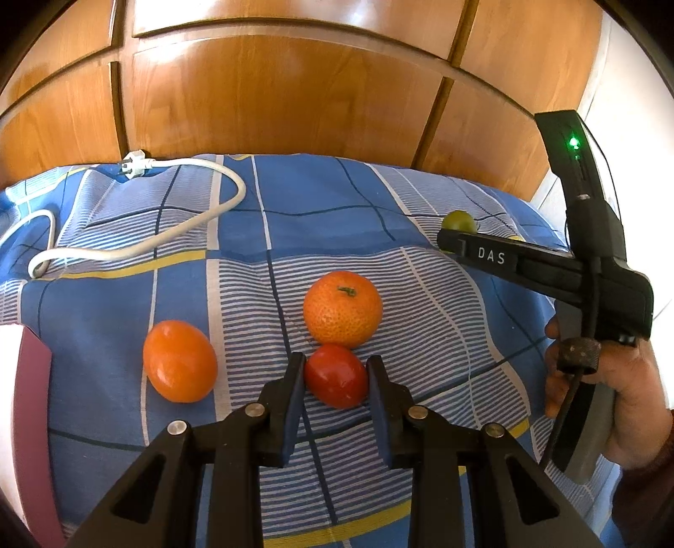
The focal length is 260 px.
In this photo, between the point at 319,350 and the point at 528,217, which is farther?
the point at 528,217

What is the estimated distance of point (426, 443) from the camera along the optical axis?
63 millimetres

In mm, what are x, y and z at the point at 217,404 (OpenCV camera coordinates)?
(-53, 50, 101)

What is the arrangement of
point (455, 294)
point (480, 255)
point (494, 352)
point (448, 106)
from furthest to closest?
point (448, 106) > point (455, 294) > point (494, 352) > point (480, 255)

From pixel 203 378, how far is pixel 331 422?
2.34 inches

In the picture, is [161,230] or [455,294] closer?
[161,230]

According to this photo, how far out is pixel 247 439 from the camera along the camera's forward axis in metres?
0.064

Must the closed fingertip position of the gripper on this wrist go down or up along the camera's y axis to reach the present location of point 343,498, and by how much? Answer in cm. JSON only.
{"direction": "down", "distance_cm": 5.2}

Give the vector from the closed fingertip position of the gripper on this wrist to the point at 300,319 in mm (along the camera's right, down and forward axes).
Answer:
(-18, -21, 7)

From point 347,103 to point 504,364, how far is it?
0.996 feet

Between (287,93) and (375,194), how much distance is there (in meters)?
0.152

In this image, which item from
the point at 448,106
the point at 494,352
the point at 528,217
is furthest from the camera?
the point at 528,217

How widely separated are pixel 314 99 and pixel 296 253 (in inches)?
7.89

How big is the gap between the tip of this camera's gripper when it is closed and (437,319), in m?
0.073

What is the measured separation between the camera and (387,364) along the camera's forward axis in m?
0.131

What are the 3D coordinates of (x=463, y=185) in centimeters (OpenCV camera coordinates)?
(18.5, -15.5, 31.6)

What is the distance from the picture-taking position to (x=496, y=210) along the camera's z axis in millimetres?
277

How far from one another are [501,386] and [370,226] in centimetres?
15.2

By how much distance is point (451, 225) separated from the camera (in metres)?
0.208

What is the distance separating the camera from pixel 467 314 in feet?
0.539

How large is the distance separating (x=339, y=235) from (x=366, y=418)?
0.126m

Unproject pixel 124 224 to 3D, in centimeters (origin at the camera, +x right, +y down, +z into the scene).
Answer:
(-15.2, -5.0, 13.7)

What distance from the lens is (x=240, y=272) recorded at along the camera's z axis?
0.146m

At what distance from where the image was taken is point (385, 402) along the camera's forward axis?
85mm

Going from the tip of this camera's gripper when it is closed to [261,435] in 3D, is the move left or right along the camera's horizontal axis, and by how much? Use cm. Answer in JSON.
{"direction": "left", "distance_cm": 2.3}

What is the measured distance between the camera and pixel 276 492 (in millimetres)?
82

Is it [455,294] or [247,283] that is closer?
[247,283]
